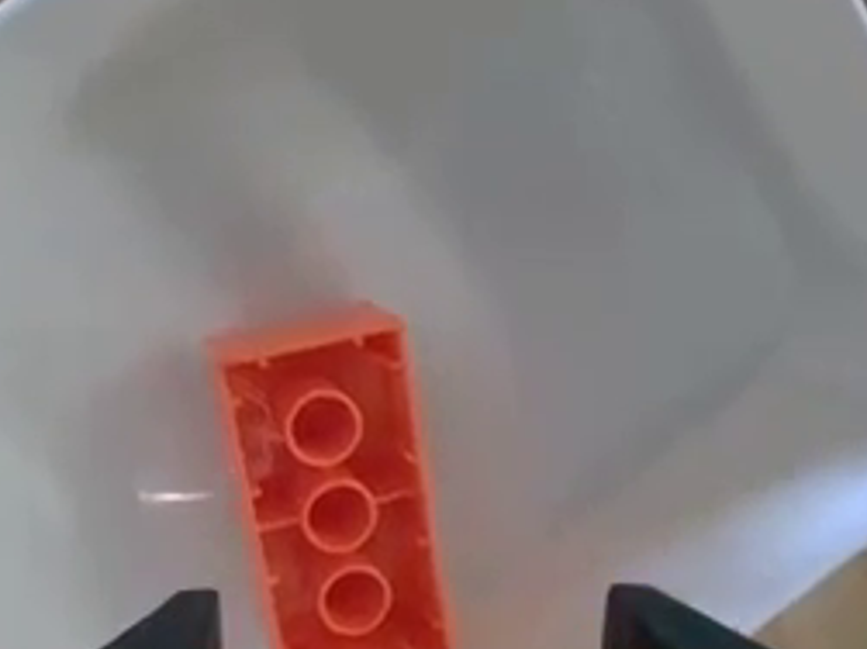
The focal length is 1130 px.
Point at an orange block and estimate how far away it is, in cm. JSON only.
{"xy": [316, 374], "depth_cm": 19.0}
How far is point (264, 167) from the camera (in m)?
0.198
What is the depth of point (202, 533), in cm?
21.3
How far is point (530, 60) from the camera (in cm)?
20.2
